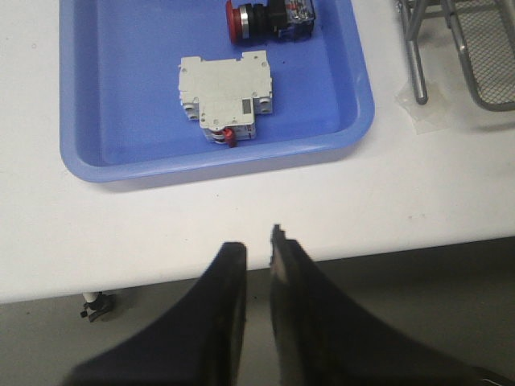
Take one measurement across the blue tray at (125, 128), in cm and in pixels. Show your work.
True size ~ 26.1 cm
Edges: (60, 90), (369, 90)
Size in pixels = 369 - 60 = 309 px
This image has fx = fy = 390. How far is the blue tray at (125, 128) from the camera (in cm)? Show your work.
Distance from the camera = focal length * true size / size in pixels = 390 * 26.1 / 309 = 32.9 cm
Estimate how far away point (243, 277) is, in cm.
10.9
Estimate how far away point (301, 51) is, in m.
0.368
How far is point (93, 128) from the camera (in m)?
0.350
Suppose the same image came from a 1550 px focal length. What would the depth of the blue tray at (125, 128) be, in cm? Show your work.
Distance from the camera = focal length * true size / size in pixels = 1550 * 26.1 / 309 = 130.9 cm
